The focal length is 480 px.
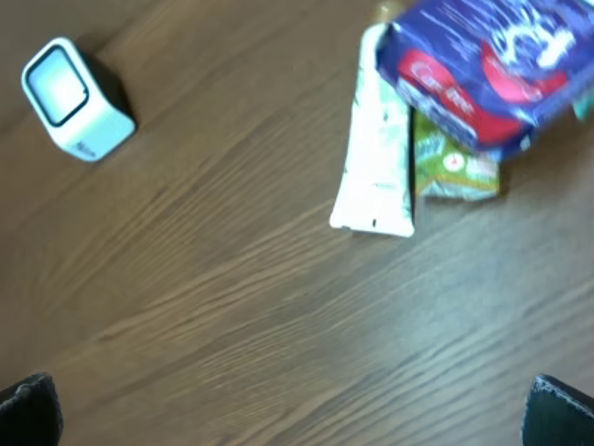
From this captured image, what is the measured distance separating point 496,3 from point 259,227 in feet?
0.948

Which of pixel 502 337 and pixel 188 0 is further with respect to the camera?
pixel 188 0

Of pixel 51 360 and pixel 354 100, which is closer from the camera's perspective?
pixel 354 100

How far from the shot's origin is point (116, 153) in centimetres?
61.4

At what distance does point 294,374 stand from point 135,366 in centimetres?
20.0

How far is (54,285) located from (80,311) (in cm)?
6.5

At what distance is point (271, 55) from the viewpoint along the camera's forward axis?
0.533 meters

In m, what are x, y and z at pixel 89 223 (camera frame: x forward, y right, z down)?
(0.613, -0.267, 0.000)

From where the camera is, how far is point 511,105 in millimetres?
304

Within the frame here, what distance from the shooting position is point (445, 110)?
1.113 feet

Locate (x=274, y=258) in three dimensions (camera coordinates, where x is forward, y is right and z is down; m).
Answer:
(0.485, -0.023, 0.036)

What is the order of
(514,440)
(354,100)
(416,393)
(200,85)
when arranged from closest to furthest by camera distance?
(514,440)
(416,393)
(354,100)
(200,85)

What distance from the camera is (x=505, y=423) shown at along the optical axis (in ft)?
1.209

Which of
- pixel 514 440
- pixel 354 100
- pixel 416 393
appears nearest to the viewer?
pixel 514 440

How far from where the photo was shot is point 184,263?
53.3 centimetres

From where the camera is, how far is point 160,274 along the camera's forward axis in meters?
0.545

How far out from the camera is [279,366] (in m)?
0.460

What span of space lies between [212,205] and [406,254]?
0.222 metres

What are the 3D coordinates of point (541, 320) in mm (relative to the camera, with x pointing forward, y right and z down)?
(371, 188, 75)

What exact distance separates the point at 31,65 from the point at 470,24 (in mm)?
508

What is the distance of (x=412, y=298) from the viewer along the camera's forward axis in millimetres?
417

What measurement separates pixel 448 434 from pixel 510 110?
0.835 ft

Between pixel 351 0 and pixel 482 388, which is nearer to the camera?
pixel 482 388
